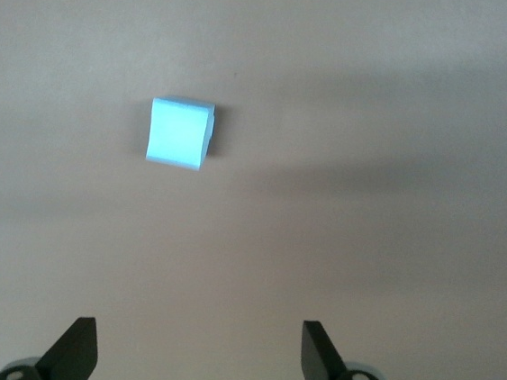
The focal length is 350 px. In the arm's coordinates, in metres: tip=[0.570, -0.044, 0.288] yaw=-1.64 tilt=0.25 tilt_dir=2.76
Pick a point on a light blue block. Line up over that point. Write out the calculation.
Light blue block: pixel (181, 122)
Spot straight below the gripper: (231, 184)
Error right in the picture ≈ -0.047 m
Error up in the picture ≈ 0.081 m
Picture right, in the arm's axes = (cos(yaw), sin(yaw)) = (cos(-1.64), sin(-1.64)) = (-0.069, -0.998)
Picture up, in the arm's axes = (-sin(yaw), cos(yaw)) = (0.998, -0.069)
Move = error right × picture right + error up × picture up = -0.047 × (-0.069, -0.998) + 0.081 × (0.998, -0.069) = (0.084, 0.041) m
New position = tip + move = (0.570, -0.044) + (0.084, 0.041) = (0.654, -0.003) m
Distance to move = √(0.084² + 0.041²) = 0.093 m
Already lined up (within 0.02 m)? 0.093 ≥ 0.02, so no
